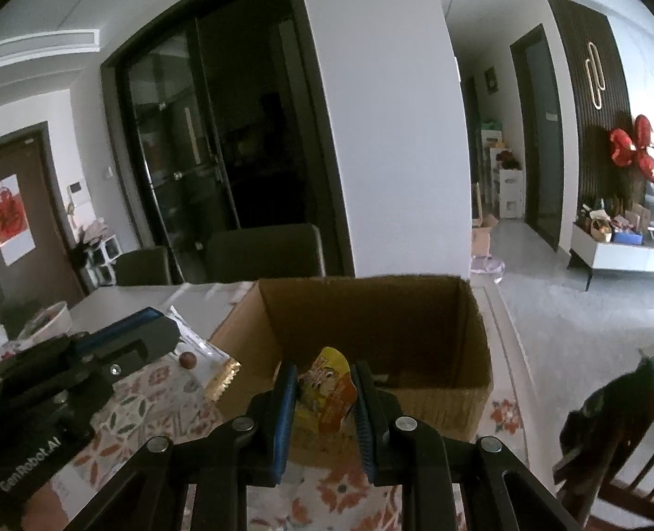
The depth offset of the point at 498,137 relative to the point at 341,347 is 2692 millimeters.
The depth offset of the point at 526,132 relative to the point at 399,174 is 1114 millimeters.
The distance from the point at 399,174 to the point at 498,137 is 2983 millimeters.
